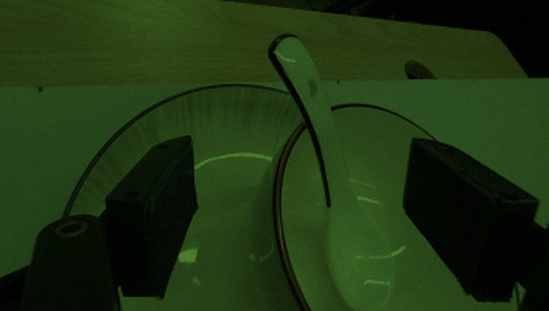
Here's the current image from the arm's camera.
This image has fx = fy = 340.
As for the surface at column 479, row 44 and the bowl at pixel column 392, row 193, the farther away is the surface at column 479, row 44.
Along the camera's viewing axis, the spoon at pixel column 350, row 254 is 158 mm out.
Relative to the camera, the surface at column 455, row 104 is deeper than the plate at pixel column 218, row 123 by 151 mm.
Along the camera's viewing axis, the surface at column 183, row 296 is 147 mm out.
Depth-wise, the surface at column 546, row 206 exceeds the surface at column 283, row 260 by 222 mm.
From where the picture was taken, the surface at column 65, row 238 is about 60 mm away.
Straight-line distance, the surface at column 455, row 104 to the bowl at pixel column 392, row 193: 208 mm.
